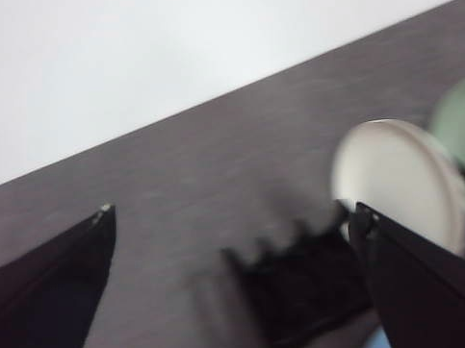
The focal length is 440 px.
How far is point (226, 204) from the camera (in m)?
0.72
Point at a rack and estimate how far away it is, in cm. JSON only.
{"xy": [305, 283], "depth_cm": 57.4}
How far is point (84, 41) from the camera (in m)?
0.79
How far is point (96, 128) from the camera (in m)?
0.90
